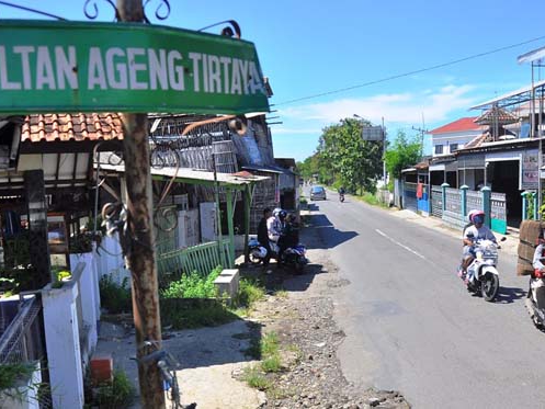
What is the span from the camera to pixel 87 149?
18.2 feet

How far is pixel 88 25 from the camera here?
2.18 m

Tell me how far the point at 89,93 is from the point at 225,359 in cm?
516

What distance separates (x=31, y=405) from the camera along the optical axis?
3161 mm

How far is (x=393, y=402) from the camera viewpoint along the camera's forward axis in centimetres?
518

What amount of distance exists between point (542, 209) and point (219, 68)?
15.8m

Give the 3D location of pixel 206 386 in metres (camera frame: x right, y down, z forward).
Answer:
(-0.73, 2.03, 5.84)

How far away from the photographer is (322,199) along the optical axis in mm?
50735

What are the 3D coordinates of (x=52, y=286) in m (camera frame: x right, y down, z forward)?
(-2.03, 0.76, 4.83)

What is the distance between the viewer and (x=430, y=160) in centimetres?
2912

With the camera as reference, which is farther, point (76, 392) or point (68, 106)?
point (76, 392)

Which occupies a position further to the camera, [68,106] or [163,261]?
[163,261]

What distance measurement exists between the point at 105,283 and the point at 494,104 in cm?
1998

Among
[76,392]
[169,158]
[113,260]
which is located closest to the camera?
[76,392]

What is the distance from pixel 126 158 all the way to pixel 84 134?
335cm

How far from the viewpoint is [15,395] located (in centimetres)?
298

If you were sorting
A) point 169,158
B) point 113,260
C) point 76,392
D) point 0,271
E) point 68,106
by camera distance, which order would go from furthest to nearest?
1. point 169,158
2. point 113,260
3. point 0,271
4. point 76,392
5. point 68,106

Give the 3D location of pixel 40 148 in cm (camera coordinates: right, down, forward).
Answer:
(-234, -56, 526)

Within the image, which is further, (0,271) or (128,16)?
(0,271)

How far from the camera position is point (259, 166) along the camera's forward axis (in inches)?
811

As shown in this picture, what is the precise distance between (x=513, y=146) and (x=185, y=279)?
43.2ft

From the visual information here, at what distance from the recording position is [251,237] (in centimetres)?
1670

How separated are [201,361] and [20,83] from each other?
5.17 meters
